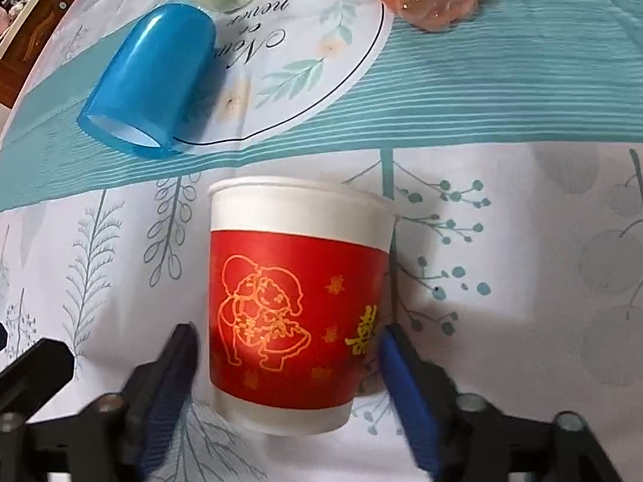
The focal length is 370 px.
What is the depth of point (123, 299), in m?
0.210
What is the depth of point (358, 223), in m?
0.102
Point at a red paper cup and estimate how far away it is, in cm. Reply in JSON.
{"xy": [298, 251], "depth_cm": 9.9}
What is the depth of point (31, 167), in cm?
34.7
